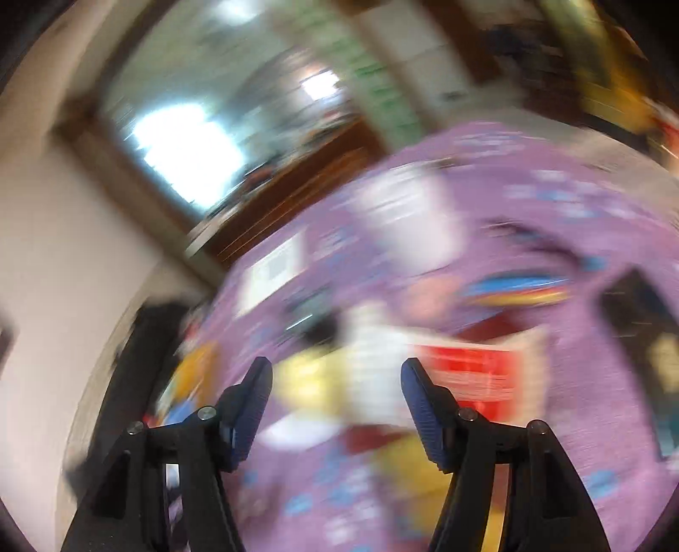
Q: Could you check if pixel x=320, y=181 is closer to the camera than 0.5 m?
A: no
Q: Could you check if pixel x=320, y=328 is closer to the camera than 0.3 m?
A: no
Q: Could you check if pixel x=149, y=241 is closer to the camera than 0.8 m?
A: no
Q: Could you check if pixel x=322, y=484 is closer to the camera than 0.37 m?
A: yes
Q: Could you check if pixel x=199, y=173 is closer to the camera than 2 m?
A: yes
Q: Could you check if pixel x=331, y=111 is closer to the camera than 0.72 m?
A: no
